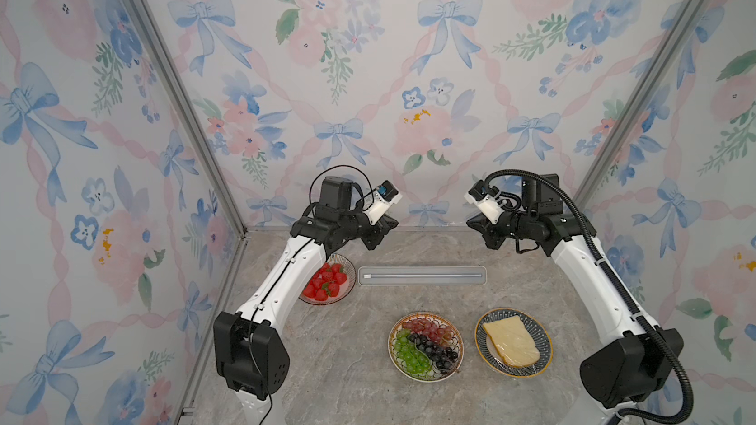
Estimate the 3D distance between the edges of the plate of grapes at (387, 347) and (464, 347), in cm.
21.0
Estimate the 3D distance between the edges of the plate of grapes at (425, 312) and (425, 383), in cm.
19.7
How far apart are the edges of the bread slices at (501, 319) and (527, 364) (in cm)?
13.3
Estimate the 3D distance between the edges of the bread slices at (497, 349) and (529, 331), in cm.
11.4
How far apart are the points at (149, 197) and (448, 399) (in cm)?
86.7
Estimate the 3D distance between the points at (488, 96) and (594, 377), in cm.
73.9
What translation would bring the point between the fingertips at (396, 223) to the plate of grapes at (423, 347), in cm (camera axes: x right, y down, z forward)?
7.4, 32.0, 7.4
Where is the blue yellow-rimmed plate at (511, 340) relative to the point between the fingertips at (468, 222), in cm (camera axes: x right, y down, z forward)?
14.1, 31.0, 9.2
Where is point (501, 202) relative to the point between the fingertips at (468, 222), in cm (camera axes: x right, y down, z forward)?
3.6, -2.7, -12.7
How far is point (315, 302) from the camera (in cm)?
101.9
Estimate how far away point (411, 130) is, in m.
0.984
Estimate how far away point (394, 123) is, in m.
0.972
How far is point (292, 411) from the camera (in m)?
0.839
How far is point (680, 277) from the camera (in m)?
0.778
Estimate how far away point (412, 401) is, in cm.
85.6
